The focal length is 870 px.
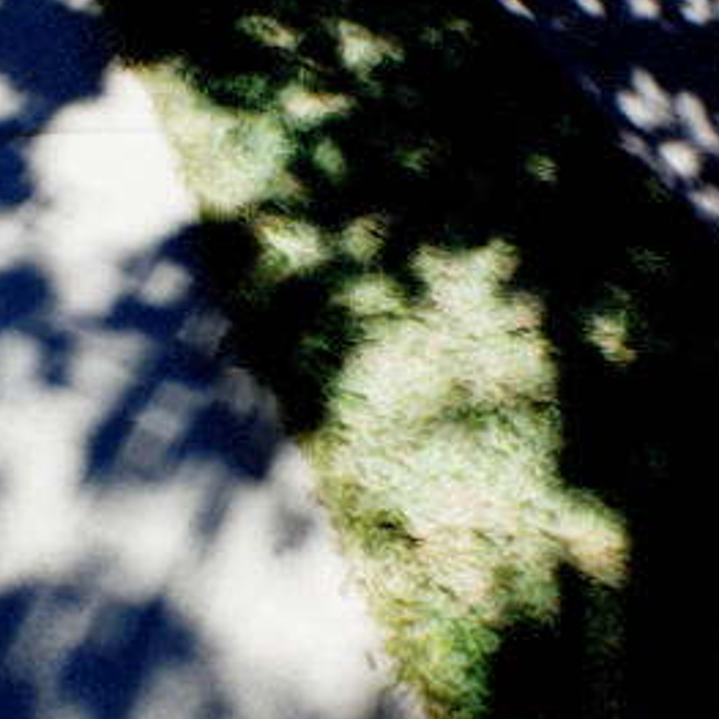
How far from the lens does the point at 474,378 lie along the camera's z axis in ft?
8.32

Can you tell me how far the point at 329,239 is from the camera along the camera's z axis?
2702mm

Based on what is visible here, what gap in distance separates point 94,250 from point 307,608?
1.12m

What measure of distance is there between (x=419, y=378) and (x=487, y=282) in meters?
0.53

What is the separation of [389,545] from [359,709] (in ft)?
1.28

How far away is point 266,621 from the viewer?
1.84 m

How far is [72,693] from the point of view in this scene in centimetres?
160

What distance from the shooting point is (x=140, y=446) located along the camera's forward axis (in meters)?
1.99

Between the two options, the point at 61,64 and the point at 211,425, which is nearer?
the point at 211,425

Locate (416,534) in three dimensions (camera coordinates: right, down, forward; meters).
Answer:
(0.12, 0.41, 2.12)

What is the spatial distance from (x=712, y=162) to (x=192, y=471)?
307 centimetres

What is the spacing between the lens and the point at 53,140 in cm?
255

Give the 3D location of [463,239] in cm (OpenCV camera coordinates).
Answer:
(32, -39, 294)

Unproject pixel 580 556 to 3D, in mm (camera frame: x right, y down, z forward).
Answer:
(515, 476, 2269)

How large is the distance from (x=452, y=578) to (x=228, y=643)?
1.86 feet

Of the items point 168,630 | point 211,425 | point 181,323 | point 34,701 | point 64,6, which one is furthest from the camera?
point 64,6

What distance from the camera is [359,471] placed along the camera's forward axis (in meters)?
2.18

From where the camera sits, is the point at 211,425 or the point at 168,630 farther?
the point at 211,425

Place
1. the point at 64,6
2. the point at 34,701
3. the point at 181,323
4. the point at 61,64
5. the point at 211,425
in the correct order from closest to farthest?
the point at 34,701 < the point at 211,425 < the point at 181,323 < the point at 61,64 < the point at 64,6

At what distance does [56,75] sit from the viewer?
276 cm

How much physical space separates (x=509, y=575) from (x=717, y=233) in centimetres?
193

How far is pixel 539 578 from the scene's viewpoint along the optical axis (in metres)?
2.18

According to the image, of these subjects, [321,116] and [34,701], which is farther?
[321,116]
